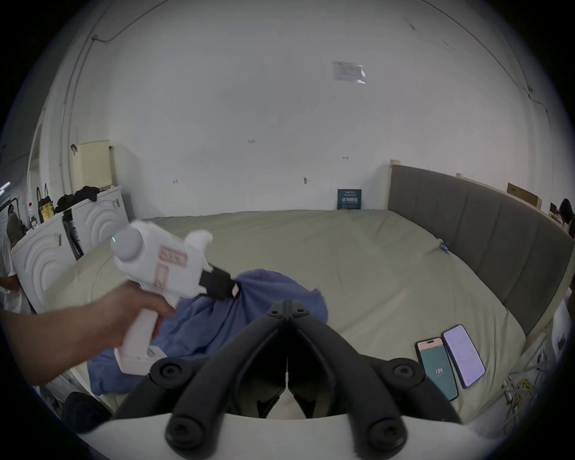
Input: between the spot at pixel (x=227, y=118) and the spot at pixel (x=395, y=219) which is further from camera
Output: The spot at pixel (x=227, y=118) is the more distant one.
Input: Estimate the camera's range to the spot at pixel (x=309, y=275). Give it in inches.
Output: It's about 18.9 inches away.
Input: Estimate the camera's range to the spot at pixel (x=151, y=140). Give it in inches.
Output: That's 37.4 inches.
Input: How far from the camera would you say the spot at pixel (x=276, y=88) is? Give it in inches.
Output: Roughly 33.0 inches from the viewpoint.
